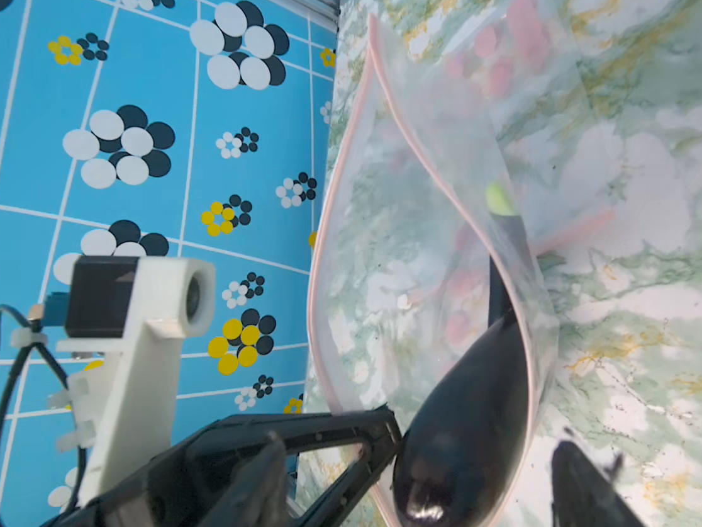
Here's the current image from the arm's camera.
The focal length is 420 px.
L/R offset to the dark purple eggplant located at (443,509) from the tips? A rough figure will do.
Right by 1 cm.
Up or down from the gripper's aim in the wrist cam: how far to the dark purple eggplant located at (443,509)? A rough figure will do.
Down by 6 cm.
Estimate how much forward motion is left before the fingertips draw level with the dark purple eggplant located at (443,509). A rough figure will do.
About 3 cm.
